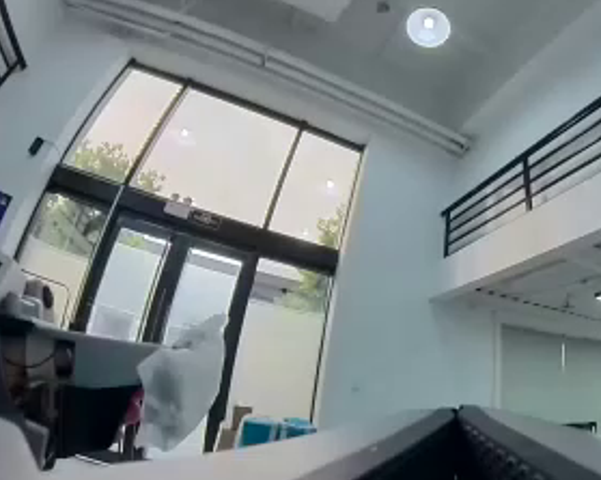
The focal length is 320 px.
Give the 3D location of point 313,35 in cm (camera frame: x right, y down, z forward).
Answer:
(-2.7, -298.7, 461.3)

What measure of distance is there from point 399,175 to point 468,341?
2417mm

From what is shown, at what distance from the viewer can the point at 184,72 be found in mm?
4574

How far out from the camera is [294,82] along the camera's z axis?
172.42 inches

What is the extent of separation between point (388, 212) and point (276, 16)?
10.888 feet

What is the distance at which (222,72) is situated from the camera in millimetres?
4431

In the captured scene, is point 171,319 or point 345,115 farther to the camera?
point 345,115

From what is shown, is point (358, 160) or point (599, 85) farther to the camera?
point (358, 160)

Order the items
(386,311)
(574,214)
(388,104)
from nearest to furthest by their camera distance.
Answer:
(574,214)
(386,311)
(388,104)

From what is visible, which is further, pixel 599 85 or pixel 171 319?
pixel 171 319

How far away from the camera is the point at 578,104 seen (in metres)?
2.21

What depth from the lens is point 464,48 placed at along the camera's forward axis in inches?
151.62

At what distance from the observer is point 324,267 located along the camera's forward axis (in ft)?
12.99

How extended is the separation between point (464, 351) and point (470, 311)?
0.56m

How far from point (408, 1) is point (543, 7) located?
176.3 cm

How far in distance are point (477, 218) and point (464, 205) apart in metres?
0.42

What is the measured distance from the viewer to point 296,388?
3499mm

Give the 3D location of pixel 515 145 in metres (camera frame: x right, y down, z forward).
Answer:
(2.352, -1.160, 3.087)

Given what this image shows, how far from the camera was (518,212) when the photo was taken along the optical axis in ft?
8.96

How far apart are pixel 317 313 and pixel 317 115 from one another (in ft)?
8.63

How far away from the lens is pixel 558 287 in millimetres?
3082

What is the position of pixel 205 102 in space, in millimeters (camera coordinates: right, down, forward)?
(-1367, -1812, 4606)

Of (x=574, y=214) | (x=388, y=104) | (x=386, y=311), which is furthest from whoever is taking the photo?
(x=388, y=104)
